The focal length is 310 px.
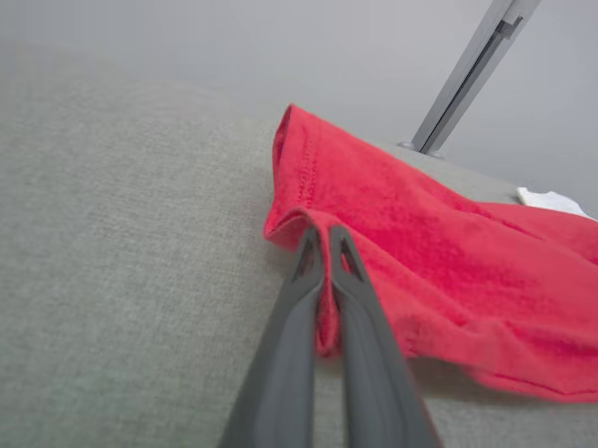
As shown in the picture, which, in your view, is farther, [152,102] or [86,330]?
[152,102]

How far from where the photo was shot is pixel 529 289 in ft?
0.490

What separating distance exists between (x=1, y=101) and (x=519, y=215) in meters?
0.363

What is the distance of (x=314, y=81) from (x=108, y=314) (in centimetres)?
52.2

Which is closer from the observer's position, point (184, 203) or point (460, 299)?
point (460, 299)

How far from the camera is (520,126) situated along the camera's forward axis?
0.544 meters

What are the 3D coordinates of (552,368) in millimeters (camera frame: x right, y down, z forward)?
(125, 72, 137)

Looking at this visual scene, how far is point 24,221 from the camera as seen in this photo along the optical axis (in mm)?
147

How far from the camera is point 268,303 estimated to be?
14.3cm

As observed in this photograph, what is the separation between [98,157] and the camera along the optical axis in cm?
18.7

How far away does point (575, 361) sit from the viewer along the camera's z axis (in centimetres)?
13.9

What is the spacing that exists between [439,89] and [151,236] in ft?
1.814

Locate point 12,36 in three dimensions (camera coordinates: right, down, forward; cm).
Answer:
(-51.4, -33.6, 56.2)

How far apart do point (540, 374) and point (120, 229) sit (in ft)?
0.692

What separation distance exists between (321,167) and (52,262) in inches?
4.88

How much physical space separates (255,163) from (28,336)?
0.480 ft

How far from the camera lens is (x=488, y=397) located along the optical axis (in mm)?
134

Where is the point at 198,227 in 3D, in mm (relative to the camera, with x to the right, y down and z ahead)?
(-52, 2, 165)

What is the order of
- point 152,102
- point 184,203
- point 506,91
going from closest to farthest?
point 184,203
point 152,102
point 506,91

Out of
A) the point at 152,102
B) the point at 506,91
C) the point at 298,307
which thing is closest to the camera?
the point at 298,307

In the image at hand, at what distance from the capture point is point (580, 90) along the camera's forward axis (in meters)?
0.479

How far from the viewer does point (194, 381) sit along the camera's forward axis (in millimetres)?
117

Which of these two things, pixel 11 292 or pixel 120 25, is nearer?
pixel 11 292
